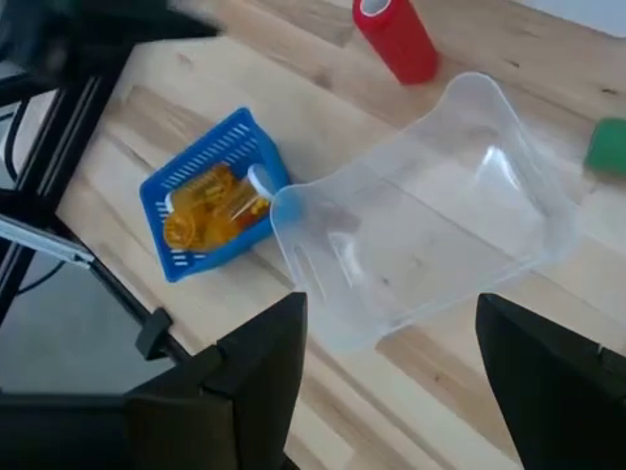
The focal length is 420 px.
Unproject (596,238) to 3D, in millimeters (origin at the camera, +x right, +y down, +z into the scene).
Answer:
(214, 2, 299)

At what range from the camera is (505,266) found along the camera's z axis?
1.079 ft

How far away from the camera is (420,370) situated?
0.35 m

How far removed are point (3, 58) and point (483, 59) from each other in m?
0.33

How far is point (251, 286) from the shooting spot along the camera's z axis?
1.469 feet

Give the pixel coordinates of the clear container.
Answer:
(431, 235)

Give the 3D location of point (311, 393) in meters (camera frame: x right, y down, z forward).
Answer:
(-0.001, 0.151, 0.404)

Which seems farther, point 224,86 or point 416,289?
point 224,86

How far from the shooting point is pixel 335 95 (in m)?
0.42

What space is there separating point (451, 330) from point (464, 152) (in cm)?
15.2

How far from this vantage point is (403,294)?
368 mm

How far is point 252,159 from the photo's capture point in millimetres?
456

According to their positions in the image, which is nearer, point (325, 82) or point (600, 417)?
point (600, 417)

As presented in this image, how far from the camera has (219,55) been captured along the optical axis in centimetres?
49.6

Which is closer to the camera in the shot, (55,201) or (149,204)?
(149,204)

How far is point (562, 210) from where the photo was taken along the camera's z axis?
0.31m

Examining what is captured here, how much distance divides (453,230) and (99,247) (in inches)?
17.59

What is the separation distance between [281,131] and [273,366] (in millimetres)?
393
